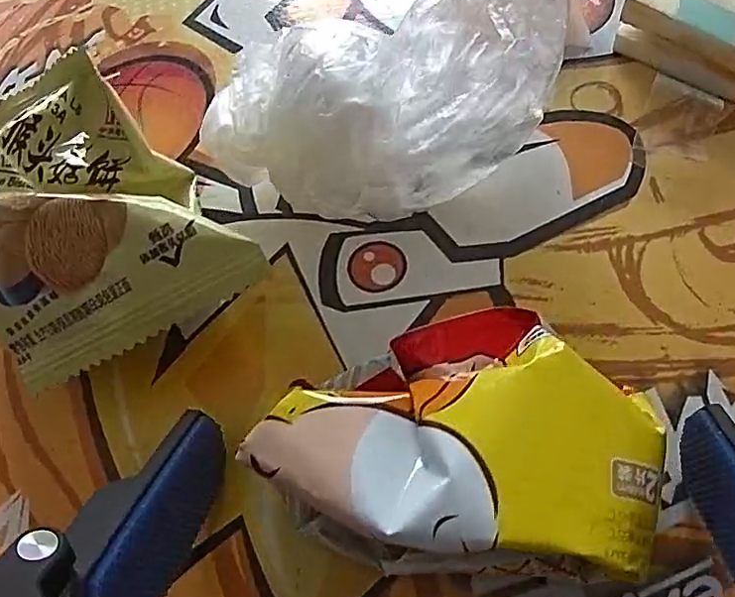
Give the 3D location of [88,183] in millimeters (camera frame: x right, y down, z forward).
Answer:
(-61, -23, 121)

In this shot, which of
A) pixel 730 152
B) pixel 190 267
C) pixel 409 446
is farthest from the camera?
pixel 730 152

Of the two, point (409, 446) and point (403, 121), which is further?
point (403, 121)

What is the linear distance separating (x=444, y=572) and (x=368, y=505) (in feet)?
0.11

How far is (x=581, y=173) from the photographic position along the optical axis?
5.54 inches

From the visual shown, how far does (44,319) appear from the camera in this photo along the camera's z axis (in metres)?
0.11

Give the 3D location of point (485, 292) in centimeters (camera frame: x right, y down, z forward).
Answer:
(2.6, -0.1, 13.1)

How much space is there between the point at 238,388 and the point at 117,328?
29 mm

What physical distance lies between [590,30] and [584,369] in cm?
11.6

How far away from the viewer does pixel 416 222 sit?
5.52 inches

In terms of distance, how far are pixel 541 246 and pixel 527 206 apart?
1.1 centimetres

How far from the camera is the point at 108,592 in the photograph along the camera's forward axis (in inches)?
2.97

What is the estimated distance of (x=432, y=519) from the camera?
8.4 cm

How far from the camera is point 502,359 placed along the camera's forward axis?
106 mm

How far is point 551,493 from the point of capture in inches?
3.51

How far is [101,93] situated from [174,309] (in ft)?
0.17

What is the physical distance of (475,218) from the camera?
5.45 inches

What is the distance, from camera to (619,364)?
0.12 metres

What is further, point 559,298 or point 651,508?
point 559,298

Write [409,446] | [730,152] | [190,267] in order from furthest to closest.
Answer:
[730,152] → [190,267] → [409,446]

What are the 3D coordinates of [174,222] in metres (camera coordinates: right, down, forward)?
(-0.037, -0.014, 0.112)

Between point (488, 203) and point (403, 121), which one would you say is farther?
point (488, 203)

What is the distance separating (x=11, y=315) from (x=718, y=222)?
162 millimetres
